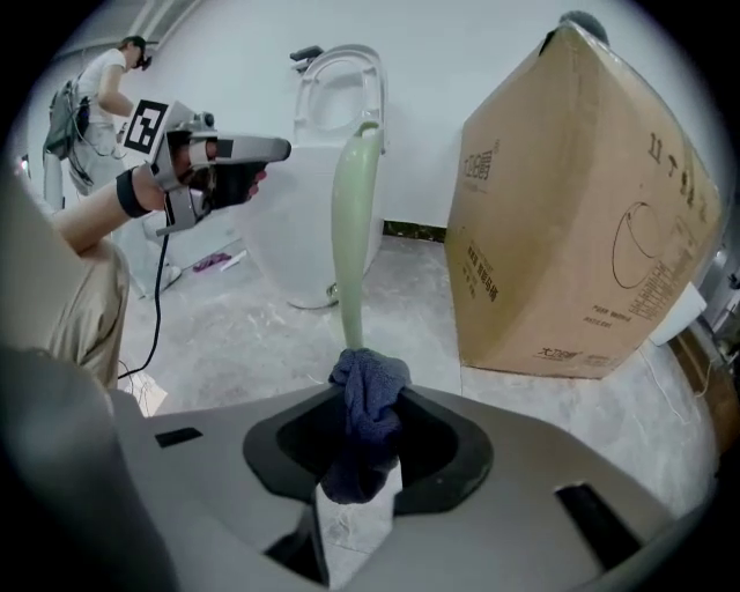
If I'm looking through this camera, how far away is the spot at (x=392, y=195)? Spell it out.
eighty-nine centimetres
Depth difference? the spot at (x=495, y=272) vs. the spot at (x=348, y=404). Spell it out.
twenty-one centimetres
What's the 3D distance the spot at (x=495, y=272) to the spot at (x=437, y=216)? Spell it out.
seventy-three centimetres
